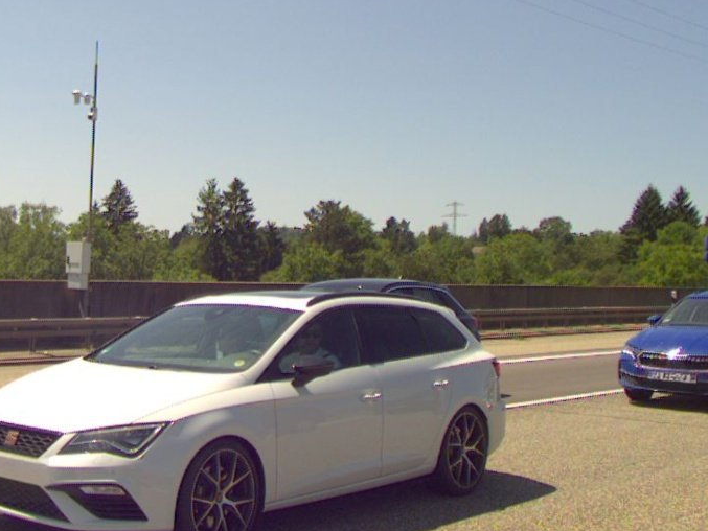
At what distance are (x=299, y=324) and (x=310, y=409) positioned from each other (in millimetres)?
539

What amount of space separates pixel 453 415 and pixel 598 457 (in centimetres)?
258

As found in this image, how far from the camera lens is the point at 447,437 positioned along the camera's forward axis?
24.9 feet

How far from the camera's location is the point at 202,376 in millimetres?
5894

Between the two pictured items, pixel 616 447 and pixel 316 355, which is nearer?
pixel 316 355

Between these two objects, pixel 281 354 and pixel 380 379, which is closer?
pixel 281 354

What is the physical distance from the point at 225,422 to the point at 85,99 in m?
15.6

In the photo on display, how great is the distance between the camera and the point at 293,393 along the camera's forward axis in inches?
245

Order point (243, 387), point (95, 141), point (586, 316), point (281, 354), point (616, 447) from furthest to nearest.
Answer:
point (586, 316), point (95, 141), point (616, 447), point (281, 354), point (243, 387)

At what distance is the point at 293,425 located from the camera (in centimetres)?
617

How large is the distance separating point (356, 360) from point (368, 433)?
0.46 metres

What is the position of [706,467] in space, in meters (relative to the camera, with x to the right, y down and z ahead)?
(2.76, 1.59, 9.42)

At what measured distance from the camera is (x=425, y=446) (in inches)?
290

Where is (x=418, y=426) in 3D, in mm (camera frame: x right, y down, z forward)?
(399, 1048, 7288)

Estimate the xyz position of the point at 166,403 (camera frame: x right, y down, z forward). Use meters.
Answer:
(-1.00, 0.72, 5.54)

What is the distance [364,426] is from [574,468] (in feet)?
9.74

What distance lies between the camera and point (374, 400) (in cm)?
686

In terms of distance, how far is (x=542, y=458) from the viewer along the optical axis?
959cm

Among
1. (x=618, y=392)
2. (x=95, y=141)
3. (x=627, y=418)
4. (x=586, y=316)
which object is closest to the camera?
(x=627, y=418)

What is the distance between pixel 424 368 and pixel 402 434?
0.54 metres

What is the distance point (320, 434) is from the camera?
6371 millimetres

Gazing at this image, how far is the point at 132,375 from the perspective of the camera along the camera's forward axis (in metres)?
5.98

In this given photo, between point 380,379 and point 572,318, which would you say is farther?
point 572,318
